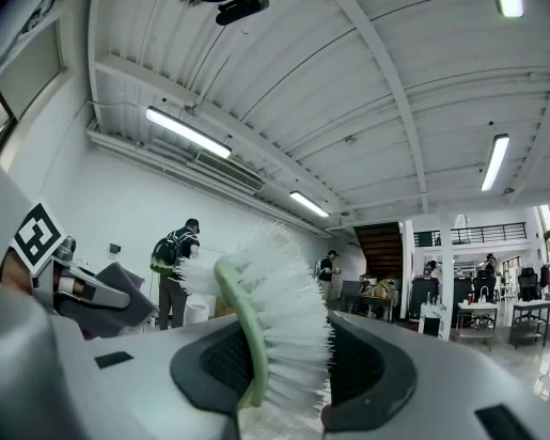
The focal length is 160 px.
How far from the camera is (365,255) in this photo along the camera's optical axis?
14.001 ft

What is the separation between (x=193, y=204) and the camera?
2.858 meters

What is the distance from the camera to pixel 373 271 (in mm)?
4217

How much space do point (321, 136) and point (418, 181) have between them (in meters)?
1.781

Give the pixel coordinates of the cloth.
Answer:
[136,312]

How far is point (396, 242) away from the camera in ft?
11.458

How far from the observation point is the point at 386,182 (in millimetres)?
2318

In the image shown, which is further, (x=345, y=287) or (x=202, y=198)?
(x=345, y=287)

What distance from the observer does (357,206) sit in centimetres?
305.5

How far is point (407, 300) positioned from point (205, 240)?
4.263 meters

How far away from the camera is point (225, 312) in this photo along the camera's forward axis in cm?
257.1

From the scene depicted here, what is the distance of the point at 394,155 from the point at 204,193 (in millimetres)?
3189

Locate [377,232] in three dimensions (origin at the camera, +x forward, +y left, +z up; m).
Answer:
(3.796, -2.728, -0.306)

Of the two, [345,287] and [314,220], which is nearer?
[345,287]

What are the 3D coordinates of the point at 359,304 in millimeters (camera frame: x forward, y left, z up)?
(2936, -1800, -1843)

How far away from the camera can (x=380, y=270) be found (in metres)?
4.030

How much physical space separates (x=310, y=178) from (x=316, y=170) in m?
0.179

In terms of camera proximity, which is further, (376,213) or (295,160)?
(376,213)
